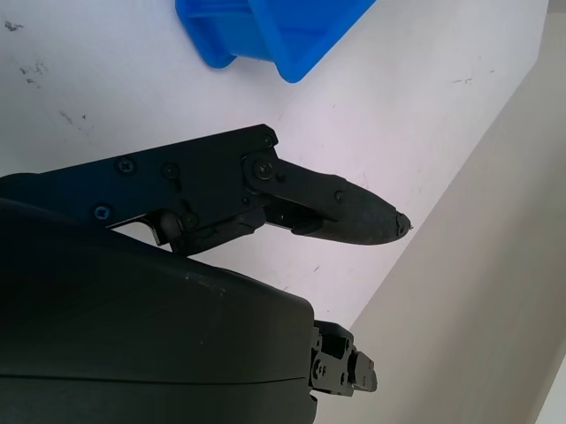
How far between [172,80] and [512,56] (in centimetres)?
69.4

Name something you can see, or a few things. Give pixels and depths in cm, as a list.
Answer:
- tray (275, 36): 16.3 cm

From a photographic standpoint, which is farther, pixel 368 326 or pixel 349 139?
pixel 368 326

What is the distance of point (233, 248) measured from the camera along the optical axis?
294mm

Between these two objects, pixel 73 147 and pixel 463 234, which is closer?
pixel 73 147

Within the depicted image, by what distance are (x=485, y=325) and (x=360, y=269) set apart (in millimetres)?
275

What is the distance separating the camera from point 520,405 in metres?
0.530

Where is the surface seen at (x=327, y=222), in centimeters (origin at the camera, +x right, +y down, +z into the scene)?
(1.1, 0.3, 10.0)

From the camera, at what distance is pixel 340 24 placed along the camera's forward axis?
7.39 inches

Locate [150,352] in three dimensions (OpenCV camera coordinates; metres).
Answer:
(-0.024, 0.024, 0.060)

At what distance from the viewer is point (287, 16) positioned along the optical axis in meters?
0.204

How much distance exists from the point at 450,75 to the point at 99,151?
1.541 ft

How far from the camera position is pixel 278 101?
27.2 centimetres

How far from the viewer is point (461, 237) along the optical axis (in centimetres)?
63.1

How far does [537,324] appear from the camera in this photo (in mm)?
580

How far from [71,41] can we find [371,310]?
530 millimetres

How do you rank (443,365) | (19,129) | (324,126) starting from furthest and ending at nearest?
(443,365), (324,126), (19,129)

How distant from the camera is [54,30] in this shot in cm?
15.8
